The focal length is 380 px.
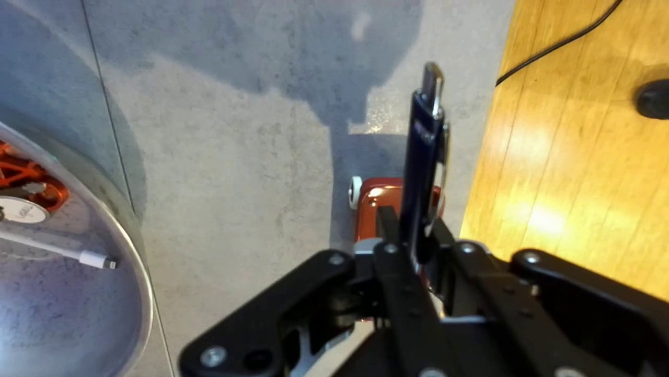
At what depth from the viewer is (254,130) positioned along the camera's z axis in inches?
8.98

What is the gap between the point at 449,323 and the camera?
0.312 feet

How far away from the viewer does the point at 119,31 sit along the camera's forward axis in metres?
0.20

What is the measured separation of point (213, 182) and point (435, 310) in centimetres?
18.4

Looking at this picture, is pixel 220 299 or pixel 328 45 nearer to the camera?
pixel 328 45

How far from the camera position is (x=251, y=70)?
0.696 ft

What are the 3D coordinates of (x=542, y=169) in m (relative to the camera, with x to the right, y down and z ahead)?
(0.634, -0.064, 1.181)

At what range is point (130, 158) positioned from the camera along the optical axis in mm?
227

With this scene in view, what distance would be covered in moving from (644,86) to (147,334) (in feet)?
4.41

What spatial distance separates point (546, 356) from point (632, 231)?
159.7 cm

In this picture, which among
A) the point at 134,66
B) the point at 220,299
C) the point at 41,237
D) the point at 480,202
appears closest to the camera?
the point at 134,66

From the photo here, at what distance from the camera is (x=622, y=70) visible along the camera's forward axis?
1042mm

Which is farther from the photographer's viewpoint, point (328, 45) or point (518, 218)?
point (518, 218)

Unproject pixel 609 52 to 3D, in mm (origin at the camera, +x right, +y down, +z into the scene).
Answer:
(721, -364, 1016)

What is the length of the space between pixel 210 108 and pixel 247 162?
0.04 metres

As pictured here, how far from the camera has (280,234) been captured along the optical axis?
0.27m

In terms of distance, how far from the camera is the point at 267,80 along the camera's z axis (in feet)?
0.71

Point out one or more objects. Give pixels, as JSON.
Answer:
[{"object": "dark blue pen", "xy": [422, 151]}, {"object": "white cable", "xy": [63, 251]}]
